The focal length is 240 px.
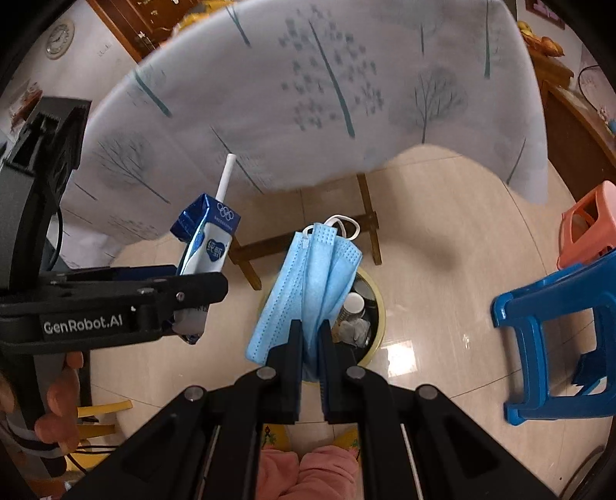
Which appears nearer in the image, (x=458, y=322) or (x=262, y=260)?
(x=458, y=322)

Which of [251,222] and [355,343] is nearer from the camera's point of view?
[355,343]

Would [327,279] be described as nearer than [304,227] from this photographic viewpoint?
Yes

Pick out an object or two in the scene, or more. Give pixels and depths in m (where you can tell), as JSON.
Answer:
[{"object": "folded blue mask", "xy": [308, 285], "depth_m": 0.115}, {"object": "blue stool", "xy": [558, 335]}, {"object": "orange stool", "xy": [589, 227]}, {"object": "round bin", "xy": [375, 307]}, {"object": "white-capped bottle", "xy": [355, 304], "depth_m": 0.541}, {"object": "carton", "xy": [206, 246], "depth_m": 0.136}]

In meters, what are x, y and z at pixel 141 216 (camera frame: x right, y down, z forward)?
(-0.223, -0.064, 0.253)

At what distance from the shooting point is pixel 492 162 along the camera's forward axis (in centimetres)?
18.3

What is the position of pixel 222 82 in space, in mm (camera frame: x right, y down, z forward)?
(-65, -138, 131)

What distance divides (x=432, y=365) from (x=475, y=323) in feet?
0.555

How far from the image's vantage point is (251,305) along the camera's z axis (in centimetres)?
73.7

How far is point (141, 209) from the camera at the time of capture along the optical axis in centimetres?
24.1

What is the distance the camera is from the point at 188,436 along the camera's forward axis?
0.149 ft

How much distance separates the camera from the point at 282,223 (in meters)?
0.822

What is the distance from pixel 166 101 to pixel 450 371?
73.9cm

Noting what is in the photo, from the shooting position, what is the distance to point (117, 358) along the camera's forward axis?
33.37 inches

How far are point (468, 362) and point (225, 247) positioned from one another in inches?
25.54

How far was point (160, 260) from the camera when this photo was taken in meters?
0.970

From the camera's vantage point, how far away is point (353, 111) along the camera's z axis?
0.552 feet

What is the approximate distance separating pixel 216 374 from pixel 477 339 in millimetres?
805
